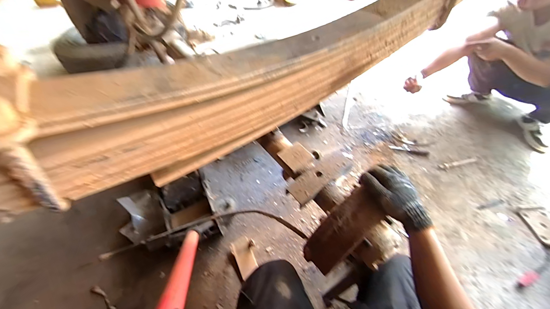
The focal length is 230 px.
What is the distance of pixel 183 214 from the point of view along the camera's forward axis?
923mm

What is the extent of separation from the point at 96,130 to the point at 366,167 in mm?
1109

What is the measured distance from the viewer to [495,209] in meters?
0.92

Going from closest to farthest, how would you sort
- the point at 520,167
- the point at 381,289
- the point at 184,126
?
the point at 184,126
the point at 381,289
the point at 520,167

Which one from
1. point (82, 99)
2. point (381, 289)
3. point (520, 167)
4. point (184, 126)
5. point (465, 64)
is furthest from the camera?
point (465, 64)

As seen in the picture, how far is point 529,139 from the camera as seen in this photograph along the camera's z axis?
3.779 ft

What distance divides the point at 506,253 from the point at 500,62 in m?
0.93

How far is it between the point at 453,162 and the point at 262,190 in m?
0.95

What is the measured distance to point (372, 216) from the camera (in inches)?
18.31

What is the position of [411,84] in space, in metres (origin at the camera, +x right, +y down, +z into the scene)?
(0.688, -0.353, 1.166)

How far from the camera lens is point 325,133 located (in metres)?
1.31

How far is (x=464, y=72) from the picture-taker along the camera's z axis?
61.38 inches

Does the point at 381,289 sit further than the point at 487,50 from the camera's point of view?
No

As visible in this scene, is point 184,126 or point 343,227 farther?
point 343,227

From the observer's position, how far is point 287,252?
860mm

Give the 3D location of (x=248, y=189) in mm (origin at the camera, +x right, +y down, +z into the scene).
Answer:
(-120, 161, 1055)

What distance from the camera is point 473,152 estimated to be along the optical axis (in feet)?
3.82

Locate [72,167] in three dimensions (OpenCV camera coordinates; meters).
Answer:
(-0.184, 0.011, 0.211)

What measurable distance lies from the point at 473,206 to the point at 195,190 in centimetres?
113.0

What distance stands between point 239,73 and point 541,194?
130.1cm

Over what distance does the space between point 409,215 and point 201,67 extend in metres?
0.43

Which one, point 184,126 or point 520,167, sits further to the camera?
point 520,167

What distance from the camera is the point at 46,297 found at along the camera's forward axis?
761mm
